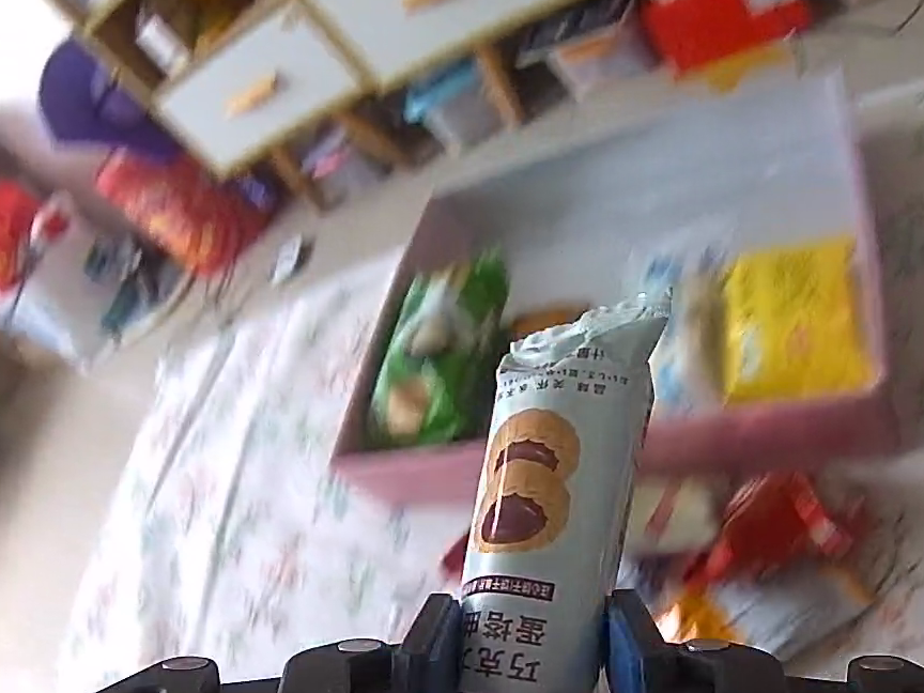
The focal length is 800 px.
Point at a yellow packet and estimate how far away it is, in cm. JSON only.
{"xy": [796, 343], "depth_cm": 29.3}
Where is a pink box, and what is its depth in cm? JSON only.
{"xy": [759, 165], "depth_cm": 39.0}
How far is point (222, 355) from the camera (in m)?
0.594
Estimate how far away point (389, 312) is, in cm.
41.4
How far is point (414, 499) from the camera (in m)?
0.373
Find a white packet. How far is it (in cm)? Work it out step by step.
Position in the image: (570, 416)
Edges: (467, 551), (615, 576)
Size in pixels = sqrt((615 - 467)^2 + (576 - 551)^2) = 150 px
Physical size ≈ 2.4 cm
Distance = focal length * physical size / size in pixels = 800 * 2.4 / 150 = 12.8 cm
